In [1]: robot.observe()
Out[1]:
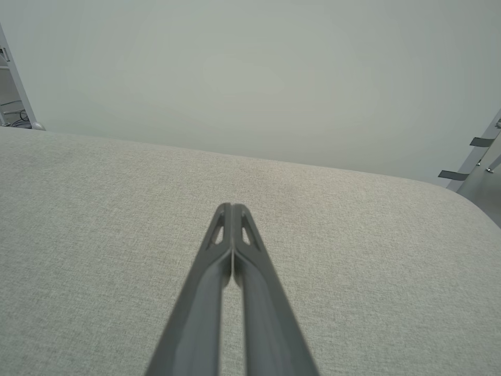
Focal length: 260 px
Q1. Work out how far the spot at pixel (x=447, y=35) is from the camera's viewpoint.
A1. Close to 49.7 cm.

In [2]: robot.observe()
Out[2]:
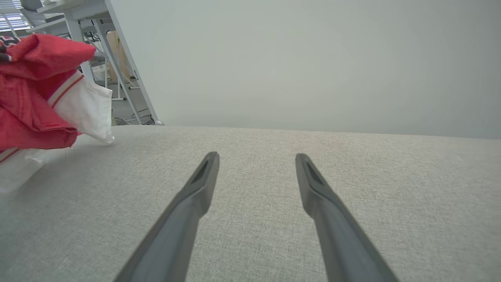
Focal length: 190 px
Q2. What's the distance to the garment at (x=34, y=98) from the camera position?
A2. Looks like 29.7 cm.

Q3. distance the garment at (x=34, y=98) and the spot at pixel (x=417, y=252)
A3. The distance is about 54.4 cm.

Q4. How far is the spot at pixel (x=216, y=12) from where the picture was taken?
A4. I'd say 51.6 cm.

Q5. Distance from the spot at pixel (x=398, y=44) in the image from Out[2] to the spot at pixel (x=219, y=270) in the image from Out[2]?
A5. Looks like 55.2 cm.

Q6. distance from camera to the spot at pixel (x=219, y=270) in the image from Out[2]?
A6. The spot at pixel (x=219, y=270) in the image from Out[2] sits about 16.8 cm away.

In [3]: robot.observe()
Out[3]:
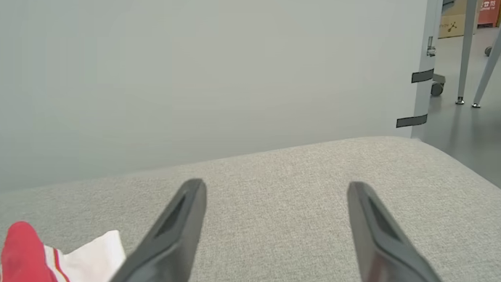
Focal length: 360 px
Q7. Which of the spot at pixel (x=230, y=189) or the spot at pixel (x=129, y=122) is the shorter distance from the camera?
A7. The spot at pixel (x=230, y=189) is closer to the camera.

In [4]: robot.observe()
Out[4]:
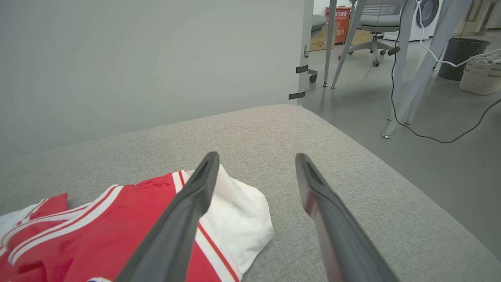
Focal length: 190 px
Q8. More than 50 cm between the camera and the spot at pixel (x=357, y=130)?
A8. Yes.

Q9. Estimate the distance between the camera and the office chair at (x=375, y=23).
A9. 182.2 cm, roughly.

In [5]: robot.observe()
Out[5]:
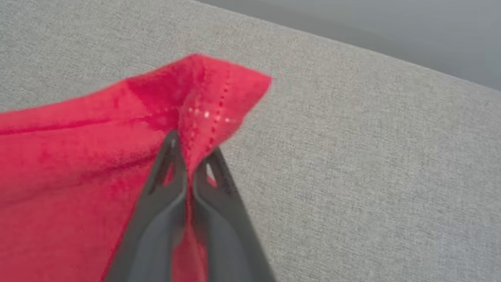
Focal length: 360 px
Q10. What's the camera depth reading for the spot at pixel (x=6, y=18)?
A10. About 26.4 cm from the camera.

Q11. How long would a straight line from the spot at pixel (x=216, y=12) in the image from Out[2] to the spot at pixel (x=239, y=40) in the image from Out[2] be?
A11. approx 9.4 cm

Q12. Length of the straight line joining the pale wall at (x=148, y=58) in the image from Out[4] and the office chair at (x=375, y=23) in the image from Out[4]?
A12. roughly 218.6 cm

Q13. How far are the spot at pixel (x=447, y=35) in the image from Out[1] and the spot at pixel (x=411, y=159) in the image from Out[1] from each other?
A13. It's about 26.9 cm.

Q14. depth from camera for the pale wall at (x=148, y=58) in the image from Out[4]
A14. I'd say 53.3 cm.

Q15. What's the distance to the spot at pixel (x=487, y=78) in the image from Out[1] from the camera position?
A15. That's 53.3 cm.

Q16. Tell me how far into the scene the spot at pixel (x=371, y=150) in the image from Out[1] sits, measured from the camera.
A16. The spot at pixel (x=371, y=150) in the image from Out[1] sits about 65.3 cm away.

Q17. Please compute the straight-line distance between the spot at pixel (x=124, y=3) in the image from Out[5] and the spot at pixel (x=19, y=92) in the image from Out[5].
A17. About 12.6 cm, straight-line.

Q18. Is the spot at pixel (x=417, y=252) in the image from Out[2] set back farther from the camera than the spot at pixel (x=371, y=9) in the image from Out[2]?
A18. No.

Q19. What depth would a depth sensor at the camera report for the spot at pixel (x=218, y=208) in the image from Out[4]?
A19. Estimated at 22.2 cm.

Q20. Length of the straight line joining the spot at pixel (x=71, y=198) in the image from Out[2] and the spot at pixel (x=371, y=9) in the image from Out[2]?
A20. Approximately 66.0 cm.

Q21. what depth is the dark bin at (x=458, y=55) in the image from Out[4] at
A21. That's 156.8 cm.

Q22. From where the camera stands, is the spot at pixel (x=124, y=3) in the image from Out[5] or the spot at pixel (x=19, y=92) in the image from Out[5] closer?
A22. The spot at pixel (x=19, y=92) in the image from Out[5] sits closer.

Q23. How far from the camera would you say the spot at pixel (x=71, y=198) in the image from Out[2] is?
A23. It's 27.5 cm away.

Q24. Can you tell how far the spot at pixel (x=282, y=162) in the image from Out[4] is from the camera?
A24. Depth: 29.2 cm.

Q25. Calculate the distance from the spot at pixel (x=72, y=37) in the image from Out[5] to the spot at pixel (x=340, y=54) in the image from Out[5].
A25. approx 23.7 cm

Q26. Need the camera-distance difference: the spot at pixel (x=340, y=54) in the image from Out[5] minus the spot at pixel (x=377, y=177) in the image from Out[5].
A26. It's 4.6 cm farther away.

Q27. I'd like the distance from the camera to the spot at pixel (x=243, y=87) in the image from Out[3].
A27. Maybe 67.4 cm.

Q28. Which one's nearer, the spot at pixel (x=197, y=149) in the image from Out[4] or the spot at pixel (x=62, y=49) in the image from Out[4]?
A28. The spot at pixel (x=197, y=149) in the image from Out[4] is nearer.

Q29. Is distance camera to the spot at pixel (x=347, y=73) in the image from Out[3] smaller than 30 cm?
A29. No.

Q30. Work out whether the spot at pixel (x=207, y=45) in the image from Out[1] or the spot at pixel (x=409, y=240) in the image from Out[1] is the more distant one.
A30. The spot at pixel (x=207, y=45) in the image from Out[1] sits farther back.

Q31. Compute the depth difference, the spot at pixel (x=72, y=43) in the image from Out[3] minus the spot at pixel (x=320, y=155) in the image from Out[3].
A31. It's 13.9 cm deeper.

